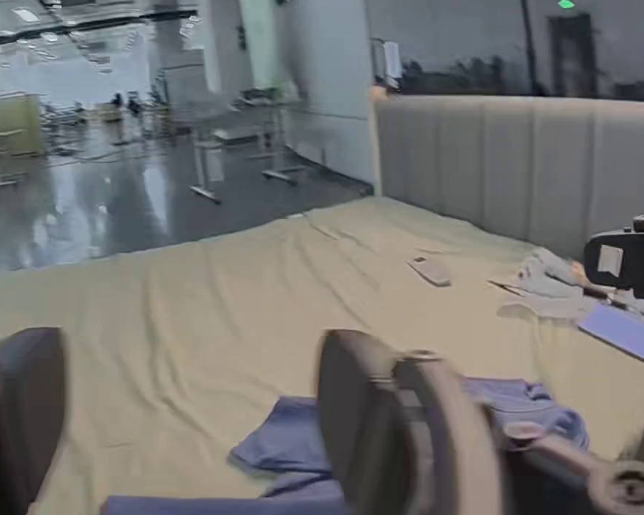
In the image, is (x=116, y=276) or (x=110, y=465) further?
(x=116, y=276)

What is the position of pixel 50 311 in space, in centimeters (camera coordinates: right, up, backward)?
(-60.0, -15.5, -81.6)

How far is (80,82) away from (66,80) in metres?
0.27

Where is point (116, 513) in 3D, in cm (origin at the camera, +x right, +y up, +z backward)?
(-20.4, -31.6, -40.1)

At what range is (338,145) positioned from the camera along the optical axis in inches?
146.36

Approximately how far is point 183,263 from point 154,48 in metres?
6.99

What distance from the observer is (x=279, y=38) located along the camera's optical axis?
386.8cm

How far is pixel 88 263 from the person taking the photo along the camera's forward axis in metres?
1.09

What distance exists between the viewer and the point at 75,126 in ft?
19.45

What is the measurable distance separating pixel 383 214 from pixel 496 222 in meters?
0.38

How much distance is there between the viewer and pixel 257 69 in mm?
4391

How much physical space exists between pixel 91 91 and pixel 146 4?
6.753 ft

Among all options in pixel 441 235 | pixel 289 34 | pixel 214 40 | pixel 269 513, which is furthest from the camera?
pixel 214 40

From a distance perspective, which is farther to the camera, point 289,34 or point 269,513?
point 289,34

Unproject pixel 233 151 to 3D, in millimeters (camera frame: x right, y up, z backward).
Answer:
(-1246, 1508, -5704)

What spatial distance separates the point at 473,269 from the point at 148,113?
6.96 meters

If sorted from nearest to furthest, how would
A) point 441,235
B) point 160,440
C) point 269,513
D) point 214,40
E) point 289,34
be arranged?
1. point 269,513
2. point 160,440
3. point 441,235
4. point 289,34
5. point 214,40

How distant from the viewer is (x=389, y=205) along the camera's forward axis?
1.42 metres

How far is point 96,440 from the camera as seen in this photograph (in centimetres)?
50.8

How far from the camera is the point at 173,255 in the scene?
1147 mm

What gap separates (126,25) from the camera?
603.7 cm

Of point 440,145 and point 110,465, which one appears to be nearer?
point 110,465

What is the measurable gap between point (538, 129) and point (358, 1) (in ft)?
7.83
